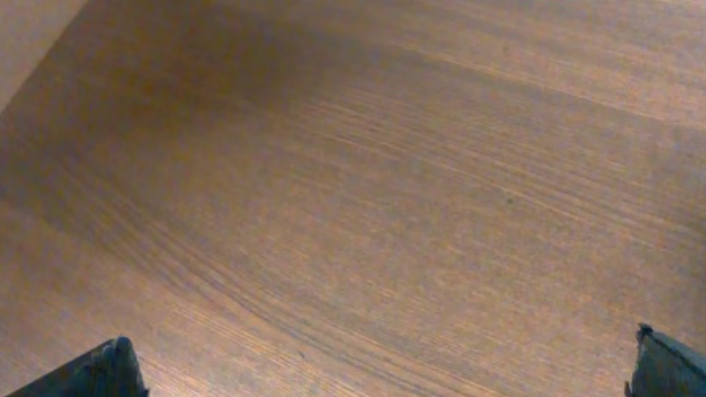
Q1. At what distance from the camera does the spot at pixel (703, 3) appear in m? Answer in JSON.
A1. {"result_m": 0.419}

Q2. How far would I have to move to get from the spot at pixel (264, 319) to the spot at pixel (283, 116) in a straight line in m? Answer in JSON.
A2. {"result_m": 0.185}

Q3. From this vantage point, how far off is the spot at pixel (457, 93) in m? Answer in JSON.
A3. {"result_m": 0.444}

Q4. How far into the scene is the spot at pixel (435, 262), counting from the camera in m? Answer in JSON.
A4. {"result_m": 0.390}

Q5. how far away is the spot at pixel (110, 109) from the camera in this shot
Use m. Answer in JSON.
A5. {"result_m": 0.532}

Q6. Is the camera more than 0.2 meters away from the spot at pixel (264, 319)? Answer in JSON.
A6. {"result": true}

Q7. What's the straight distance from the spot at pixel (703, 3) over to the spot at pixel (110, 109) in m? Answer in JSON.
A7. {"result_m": 0.572}

